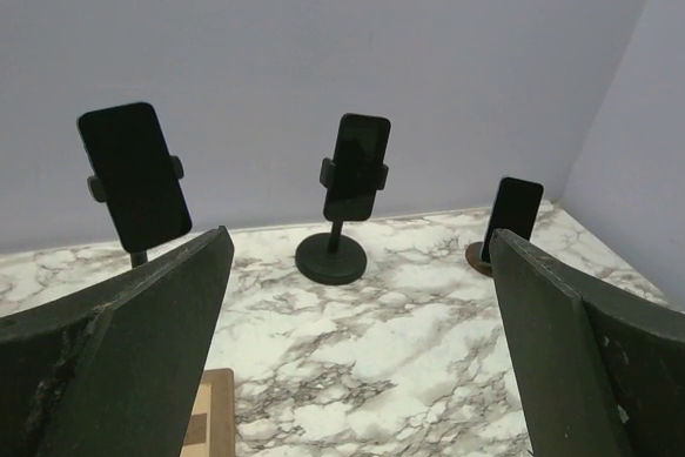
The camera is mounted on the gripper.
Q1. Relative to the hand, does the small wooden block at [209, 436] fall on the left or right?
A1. Left, no doubt.

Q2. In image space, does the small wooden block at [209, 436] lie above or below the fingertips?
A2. In the image, the small wooden block at [209, 436] is below the fingertips.

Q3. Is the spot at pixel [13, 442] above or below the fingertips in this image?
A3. In the image, the spot at pixel [13, 442] is below the fingertips.

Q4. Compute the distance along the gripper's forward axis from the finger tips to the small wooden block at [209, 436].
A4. About 1.4cm, forward only.

